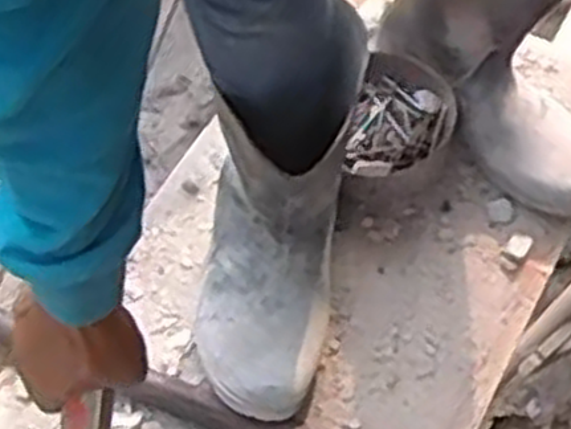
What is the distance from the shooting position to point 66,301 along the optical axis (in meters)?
0.48

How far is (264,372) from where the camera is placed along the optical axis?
2.605 ft

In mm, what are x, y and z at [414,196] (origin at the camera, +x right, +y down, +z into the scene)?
(119, -16, 932)

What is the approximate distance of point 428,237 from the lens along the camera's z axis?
91.9 cm

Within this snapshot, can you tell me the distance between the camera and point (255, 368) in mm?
796

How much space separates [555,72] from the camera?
3.408 feet

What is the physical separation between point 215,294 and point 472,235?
25.5cm

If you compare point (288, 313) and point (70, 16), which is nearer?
point (70, 16)

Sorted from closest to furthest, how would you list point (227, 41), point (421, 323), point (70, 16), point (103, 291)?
point (70, 16), point (103, 291), point (227, 41), point (421, 323)

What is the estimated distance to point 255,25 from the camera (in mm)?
572

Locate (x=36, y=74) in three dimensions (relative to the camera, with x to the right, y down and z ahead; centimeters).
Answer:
(-9.1, -5.1, 35.9)

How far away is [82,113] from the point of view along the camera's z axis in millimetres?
393

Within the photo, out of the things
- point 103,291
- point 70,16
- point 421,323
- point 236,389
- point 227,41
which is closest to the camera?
point 70,16

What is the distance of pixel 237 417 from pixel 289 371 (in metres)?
0.07

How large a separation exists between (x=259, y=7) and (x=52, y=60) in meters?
0.22

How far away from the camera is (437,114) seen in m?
0.93

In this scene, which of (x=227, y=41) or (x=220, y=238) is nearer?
(x=227, y=41)

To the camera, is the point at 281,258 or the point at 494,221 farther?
the point at 494,221

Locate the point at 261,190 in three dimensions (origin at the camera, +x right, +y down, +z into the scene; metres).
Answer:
(-0.018, -0.018, 0.732)

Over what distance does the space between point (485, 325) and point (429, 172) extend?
15.0 centimetres

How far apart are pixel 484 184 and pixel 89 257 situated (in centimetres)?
55.3

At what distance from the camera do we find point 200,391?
0.82 metres

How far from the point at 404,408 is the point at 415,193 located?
203 mm
